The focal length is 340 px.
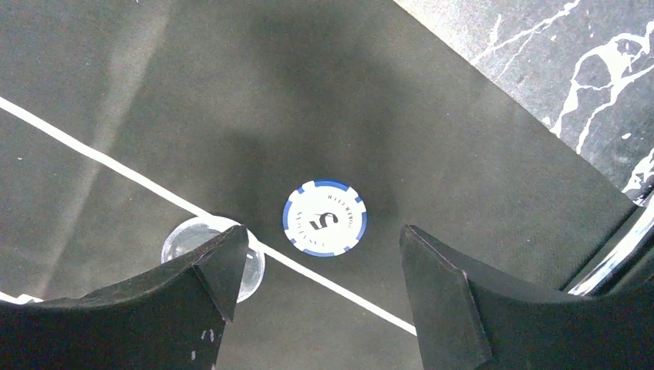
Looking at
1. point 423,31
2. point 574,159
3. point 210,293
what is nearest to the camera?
point 210,293

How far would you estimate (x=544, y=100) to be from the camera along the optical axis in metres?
0.143

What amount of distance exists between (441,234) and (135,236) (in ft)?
0.496

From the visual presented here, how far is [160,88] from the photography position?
0.453 feet

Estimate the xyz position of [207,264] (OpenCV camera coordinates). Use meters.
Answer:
(-0.038, 0.024, 0.106)

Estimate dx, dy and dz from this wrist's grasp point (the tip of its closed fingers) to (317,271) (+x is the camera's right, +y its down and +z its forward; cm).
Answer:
(-0.3, 2.4, 2.3)

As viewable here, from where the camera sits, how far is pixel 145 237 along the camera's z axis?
0.538 feet

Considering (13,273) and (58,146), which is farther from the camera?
(13,273)

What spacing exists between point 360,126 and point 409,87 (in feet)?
0.085

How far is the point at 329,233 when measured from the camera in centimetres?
16.3

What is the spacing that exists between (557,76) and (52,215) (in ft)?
0.780

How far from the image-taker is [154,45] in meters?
0.132

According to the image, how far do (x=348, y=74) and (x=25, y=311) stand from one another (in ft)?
0.406

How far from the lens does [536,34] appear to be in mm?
133

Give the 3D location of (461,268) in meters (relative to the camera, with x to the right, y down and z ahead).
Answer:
(0.037, 0.022, 0.093)

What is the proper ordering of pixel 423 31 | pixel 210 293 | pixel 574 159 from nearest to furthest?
pixel 210 293 < pixel 423 31 < pixel 574 159

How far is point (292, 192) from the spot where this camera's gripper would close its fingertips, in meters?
0.024

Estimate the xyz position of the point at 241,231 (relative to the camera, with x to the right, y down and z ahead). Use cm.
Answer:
(-4.0, 2.0, 15.4)

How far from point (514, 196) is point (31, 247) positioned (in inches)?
9.40

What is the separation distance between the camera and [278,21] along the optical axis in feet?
0.427

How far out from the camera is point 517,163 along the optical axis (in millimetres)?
153

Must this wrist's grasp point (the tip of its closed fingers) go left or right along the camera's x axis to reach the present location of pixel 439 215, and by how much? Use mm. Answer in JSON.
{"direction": "right", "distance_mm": 56}

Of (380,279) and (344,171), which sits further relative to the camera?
(380,279)

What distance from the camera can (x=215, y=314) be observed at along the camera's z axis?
0.369 ft

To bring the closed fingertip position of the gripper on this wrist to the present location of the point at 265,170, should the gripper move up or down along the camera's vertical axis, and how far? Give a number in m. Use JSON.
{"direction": "up", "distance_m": 0.027}

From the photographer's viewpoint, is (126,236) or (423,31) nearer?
(423,31)
